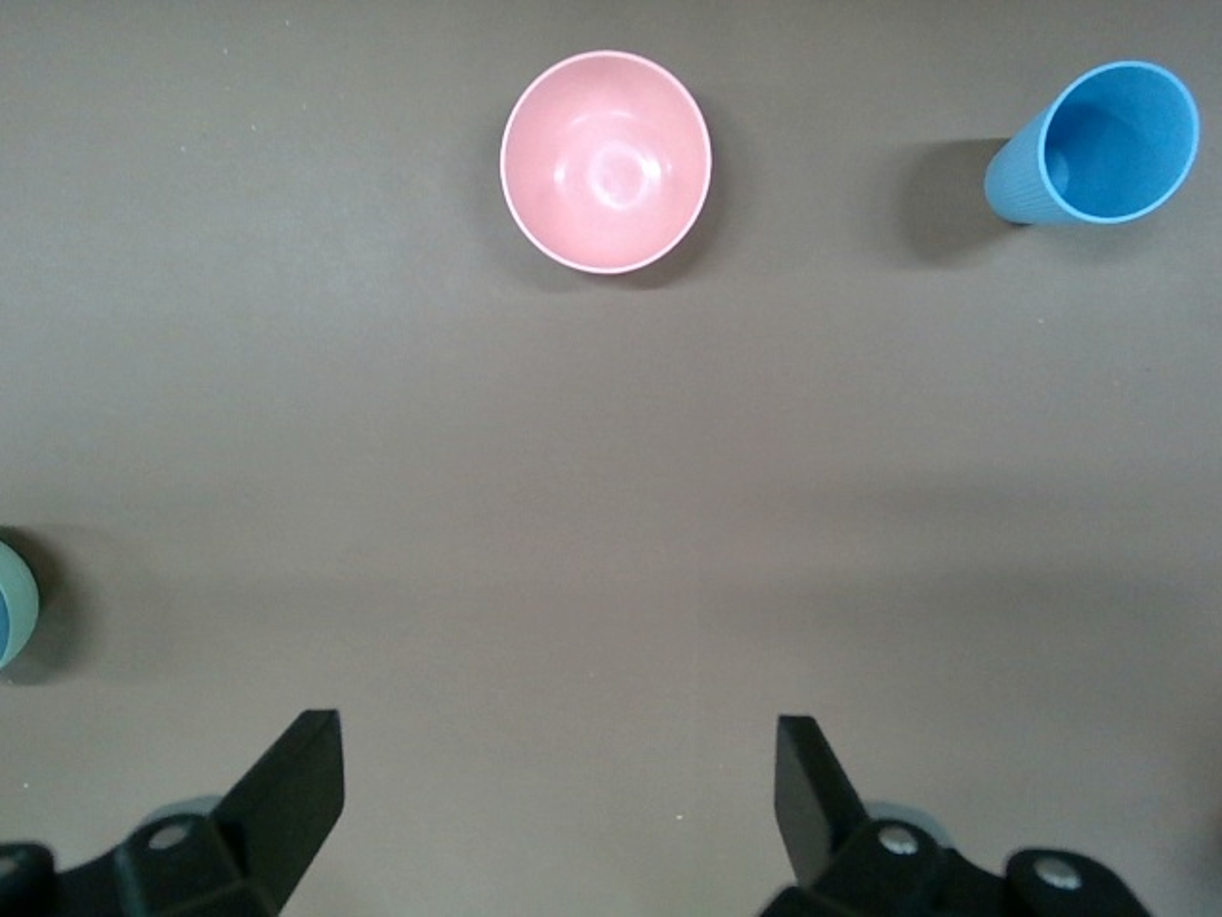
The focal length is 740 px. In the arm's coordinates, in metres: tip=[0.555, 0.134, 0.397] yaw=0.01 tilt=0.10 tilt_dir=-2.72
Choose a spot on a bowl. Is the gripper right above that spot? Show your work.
Bowl: pixel (604, 144)
Spot straight below the gripper: (643, 458)
Error right in the picture ≈ -0.024 m
Error up in the picture ≈ 0.221 m
Picture right, in the arm's axes = (cos(yaw), sin(yaw)) = (cos(0.01), sin(0.01)) = (1.000, 0.010)
Picture up, in the arm's axes = (-sin(yaw), cos(yaw)) = (-0.010, 1.000)
Move = error right × picture right + error up × picture up = -0.024 × (1.000, 0.010) + 0.221 × (-0.010, 1.000) = (-0.026, 0.221) m
Target = tip + move = (0.555, 0.134) + (-0.026, 0.221) = (0.529, 0.355) m
Distance to move = √((-0.026)² + 0.221²) = 0.223 m
Lined up (within 0.02 m)? 0.223 ≥ 0.02, so no
